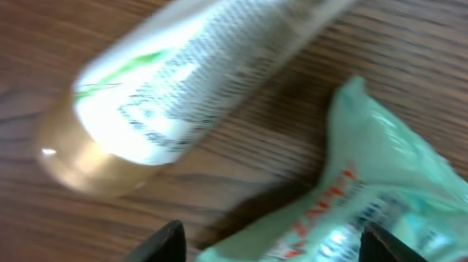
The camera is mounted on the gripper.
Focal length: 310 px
Only counting the approach direction, the teal packet @ (390,184) is forward of the fingertip plane by 1.7 cm.
The TCP must translate sideways to align with the teal packet @ (390,184), by 4.1 cm to the right.
